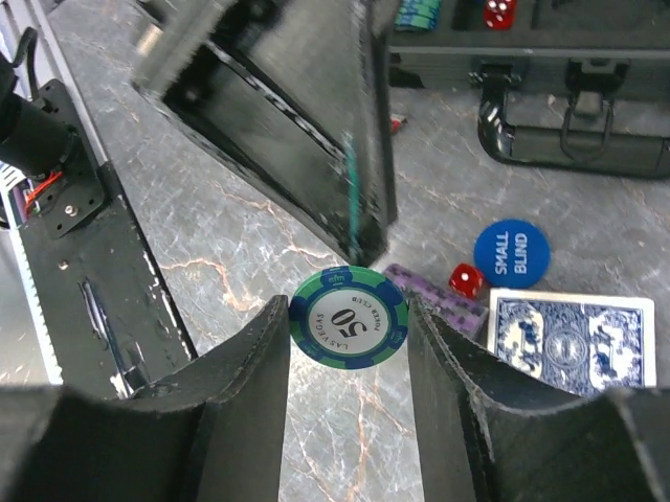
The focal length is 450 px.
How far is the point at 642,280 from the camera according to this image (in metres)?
0.267

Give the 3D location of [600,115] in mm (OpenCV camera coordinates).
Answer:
(170, -87, 281)

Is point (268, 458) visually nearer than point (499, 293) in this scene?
Yes

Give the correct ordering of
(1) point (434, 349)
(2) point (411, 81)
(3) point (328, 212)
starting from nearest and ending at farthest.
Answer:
(1) point (434, 349), (3) point (328, 212), (2) point (411, 81)

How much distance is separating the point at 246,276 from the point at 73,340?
0.558 feet

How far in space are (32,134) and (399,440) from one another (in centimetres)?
41.9

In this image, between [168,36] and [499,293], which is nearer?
[168,36]

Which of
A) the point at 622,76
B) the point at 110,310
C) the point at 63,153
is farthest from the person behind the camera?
the point at 63,153

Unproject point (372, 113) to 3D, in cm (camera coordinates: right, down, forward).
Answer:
(1.1, -4.0, 13.0)

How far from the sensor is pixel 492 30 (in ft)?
1.049

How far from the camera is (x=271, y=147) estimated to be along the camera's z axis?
0.455 ft

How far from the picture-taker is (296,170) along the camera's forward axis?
140 millimetres

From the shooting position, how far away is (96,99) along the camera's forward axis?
0.497 meters

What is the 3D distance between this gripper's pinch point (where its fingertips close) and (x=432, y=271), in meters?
0.177

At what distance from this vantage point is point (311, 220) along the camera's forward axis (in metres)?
0.144

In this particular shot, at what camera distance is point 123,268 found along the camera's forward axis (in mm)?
410

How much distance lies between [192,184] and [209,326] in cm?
13.4

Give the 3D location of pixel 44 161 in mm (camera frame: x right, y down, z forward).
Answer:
(-280, -86, 448)

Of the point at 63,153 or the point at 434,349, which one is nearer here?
the point at 434,349

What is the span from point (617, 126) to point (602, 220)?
68 millimetres

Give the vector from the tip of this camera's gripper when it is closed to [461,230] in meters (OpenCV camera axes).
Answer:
(0.084, -0.032, 0.167)

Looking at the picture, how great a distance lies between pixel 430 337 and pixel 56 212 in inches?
18.01

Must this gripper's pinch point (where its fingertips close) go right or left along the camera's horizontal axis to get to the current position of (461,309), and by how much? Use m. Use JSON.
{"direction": "right", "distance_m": 0.070}

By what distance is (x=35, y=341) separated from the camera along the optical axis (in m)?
0.418

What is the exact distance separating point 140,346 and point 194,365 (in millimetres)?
323

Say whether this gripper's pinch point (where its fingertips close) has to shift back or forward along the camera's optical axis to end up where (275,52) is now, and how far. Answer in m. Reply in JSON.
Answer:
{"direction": "back", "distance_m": 0.019}

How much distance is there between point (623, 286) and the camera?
27.0cm
